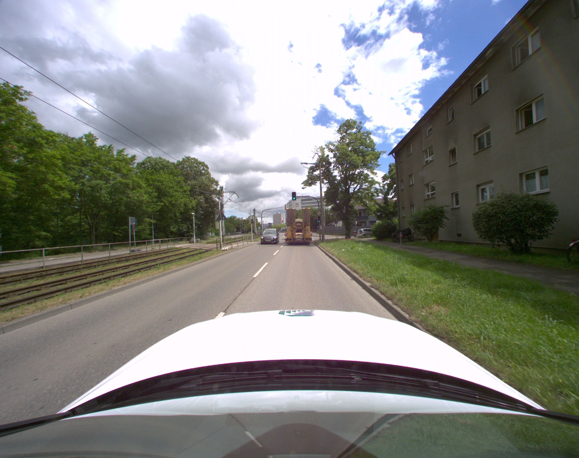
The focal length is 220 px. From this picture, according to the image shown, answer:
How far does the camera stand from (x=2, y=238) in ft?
53.8

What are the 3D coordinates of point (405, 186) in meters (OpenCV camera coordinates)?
(11.09, -4.06, 21.48)

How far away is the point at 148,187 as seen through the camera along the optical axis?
3015 cm

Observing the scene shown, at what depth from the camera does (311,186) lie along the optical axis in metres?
22.2

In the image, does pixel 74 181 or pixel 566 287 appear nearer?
pixel 566 287

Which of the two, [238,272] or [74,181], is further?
[74,181]

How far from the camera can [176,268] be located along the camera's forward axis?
8.64 metres

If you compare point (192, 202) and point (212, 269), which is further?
point (192, 202)

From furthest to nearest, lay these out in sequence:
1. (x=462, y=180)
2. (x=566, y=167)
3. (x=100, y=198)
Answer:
1. (x=100, y=198)
2. (x=462, y=180)
3. (x=566, y=167)

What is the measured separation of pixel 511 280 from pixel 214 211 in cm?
4771

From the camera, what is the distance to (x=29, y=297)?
5351 millimetres

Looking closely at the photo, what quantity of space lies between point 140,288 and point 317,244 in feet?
48.9

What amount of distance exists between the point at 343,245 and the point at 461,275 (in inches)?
392

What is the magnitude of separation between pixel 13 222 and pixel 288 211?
21.7 meters

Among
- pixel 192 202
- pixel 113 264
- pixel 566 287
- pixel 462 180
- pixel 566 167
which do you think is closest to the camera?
pixel 566 287

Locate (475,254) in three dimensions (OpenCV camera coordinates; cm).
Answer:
(742, 108, 886)

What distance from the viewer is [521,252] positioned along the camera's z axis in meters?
7.68

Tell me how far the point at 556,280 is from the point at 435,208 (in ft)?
32.4

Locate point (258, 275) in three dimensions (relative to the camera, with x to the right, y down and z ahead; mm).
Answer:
(-1209, 1597, 7385)

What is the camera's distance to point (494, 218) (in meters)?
7.79

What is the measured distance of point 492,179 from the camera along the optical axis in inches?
426

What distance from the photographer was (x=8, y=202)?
17.2m

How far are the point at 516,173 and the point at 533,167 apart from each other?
788mm
